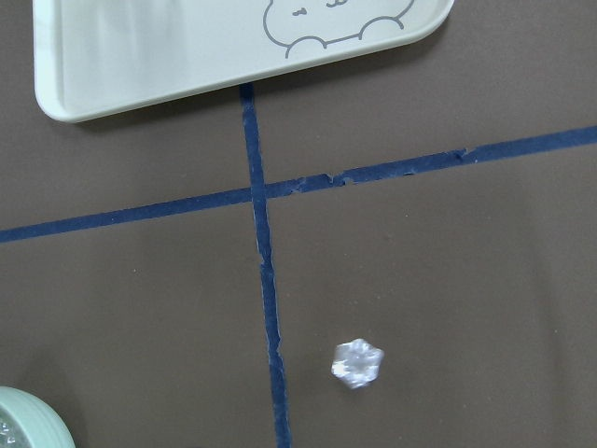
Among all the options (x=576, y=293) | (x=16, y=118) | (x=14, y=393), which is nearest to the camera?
(x=576, y=293)

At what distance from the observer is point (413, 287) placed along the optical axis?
260 millimetres

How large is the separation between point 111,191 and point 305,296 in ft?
0.546

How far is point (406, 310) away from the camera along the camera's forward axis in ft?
0.854

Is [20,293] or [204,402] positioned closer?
[204,402]

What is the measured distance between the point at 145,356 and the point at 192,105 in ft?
0.594

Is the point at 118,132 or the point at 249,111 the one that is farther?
the point at 118,132

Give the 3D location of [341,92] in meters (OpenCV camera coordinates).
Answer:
(0.028, -0.085, 0.283)

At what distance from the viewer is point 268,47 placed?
298mm

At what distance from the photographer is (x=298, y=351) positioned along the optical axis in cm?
27.4

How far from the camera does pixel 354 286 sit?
26.9 cm

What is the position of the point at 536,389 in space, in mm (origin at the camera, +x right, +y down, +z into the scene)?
(131, 93, 238)

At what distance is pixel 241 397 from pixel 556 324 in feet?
0.636

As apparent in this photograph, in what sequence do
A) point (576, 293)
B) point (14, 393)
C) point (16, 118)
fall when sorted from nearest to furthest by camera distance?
point (576, 293)
point (14, 393)
point (16, 118)

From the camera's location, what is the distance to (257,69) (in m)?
0.295

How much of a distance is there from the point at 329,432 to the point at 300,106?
0.684ft

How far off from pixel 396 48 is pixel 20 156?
0.301m

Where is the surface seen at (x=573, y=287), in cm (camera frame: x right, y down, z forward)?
(15.2, 3.6, 23.9)

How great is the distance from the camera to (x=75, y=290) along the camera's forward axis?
0.321 metres

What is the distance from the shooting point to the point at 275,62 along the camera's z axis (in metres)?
0.295

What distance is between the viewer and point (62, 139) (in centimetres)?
33.8

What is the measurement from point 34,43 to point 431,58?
0.989 ft

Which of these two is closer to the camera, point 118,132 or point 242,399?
point 242,399
